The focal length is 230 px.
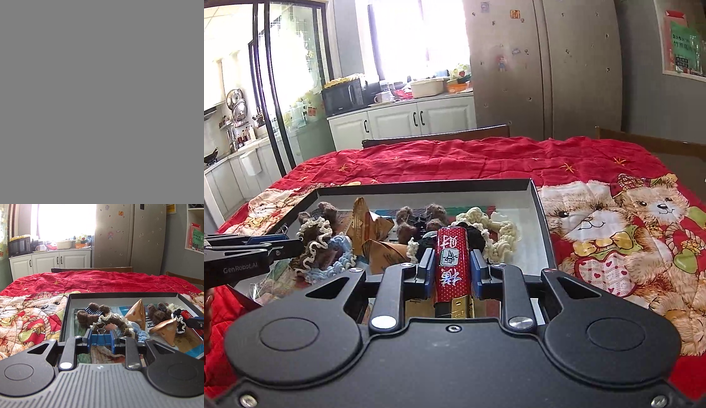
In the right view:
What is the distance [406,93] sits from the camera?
1797mm

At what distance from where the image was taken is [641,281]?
0.150 meters

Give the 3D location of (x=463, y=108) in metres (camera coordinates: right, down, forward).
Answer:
(0.074, -0.641, 1.610)

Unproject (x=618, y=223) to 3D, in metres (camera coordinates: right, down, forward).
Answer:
(0.194, 0.031, 0.223)

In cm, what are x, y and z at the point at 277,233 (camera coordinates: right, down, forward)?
(-23.3, 4.8, 24.4)

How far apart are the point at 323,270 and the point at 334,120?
2.029 m

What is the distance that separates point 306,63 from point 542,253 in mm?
2461

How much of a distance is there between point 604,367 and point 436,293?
8.9cm

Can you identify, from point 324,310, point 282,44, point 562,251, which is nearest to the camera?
point 324,310

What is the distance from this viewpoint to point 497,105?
4.009ft

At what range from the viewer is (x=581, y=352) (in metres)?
0.040

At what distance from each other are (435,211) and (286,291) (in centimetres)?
18.6

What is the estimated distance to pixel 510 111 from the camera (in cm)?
122.3

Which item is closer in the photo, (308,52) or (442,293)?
(442,293)

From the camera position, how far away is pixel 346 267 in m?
0.202

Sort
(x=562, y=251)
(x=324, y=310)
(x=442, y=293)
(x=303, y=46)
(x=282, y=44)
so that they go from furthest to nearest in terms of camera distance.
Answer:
(x=303, y=46), (x=282, y=44), (x=562, y=251), (x=442, y=293), (x=324, y=310)

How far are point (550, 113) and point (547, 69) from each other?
0.832ft

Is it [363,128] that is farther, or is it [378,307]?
[363,128]

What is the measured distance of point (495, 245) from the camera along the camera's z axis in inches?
7.92

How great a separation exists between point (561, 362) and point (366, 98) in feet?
6.793

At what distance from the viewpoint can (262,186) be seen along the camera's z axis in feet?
7.305

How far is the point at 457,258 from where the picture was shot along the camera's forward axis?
12.8 centimetres

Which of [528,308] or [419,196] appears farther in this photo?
[419,196]
